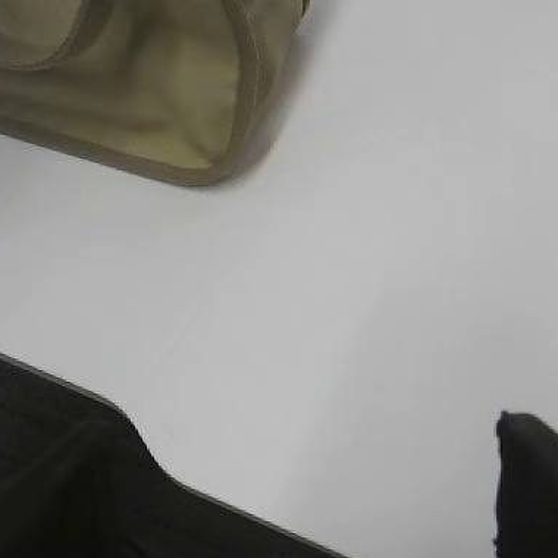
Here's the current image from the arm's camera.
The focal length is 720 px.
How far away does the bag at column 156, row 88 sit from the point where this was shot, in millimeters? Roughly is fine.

~389 millimeters

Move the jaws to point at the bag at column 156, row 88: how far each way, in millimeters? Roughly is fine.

Left: 77 millimeters; up: 28 millimeters

